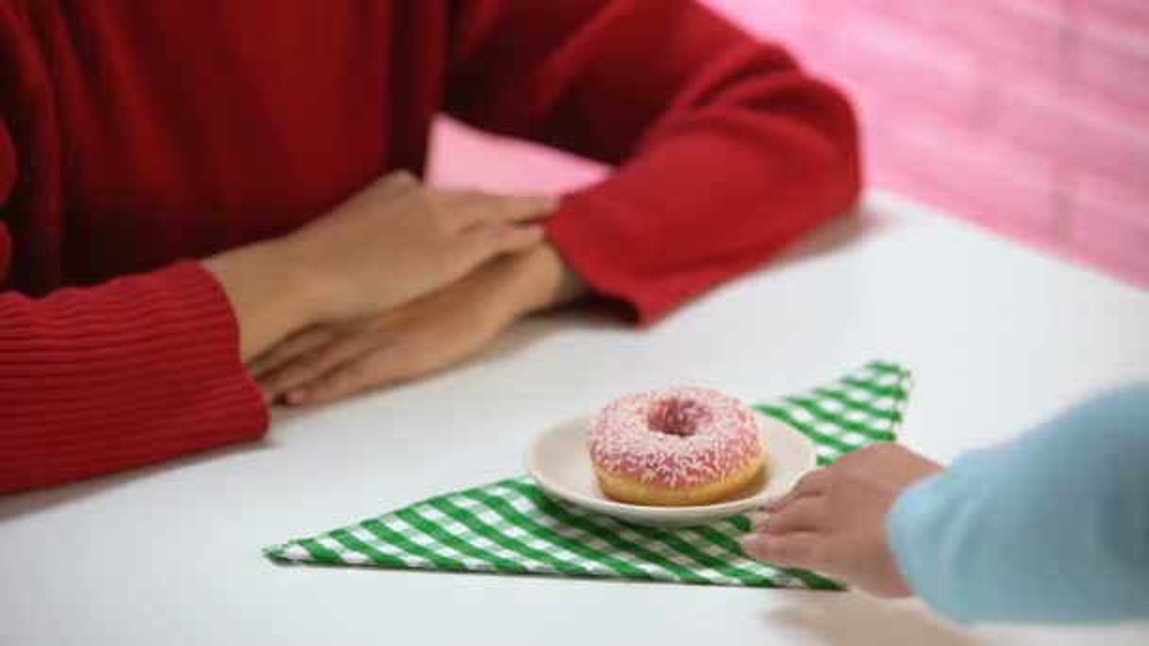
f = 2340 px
The longest side of the white plate near [583, 482] is approximately 144mm.
Based on the photo, the length of the pink frosted donut near [675, 446] is estimated at 85mm.
